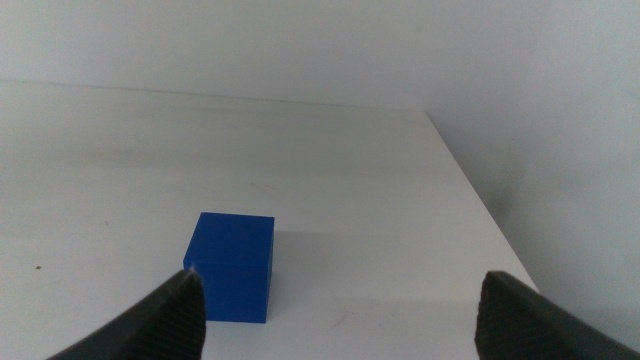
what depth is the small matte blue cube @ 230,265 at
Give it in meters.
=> 0.268 m
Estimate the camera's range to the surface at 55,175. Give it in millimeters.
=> 427 mm
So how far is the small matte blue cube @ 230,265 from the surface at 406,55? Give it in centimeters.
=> 45.8 cm
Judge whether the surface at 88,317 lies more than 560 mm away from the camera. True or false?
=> false
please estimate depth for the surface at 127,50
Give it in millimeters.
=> 608 mm
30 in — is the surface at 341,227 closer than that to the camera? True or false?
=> true
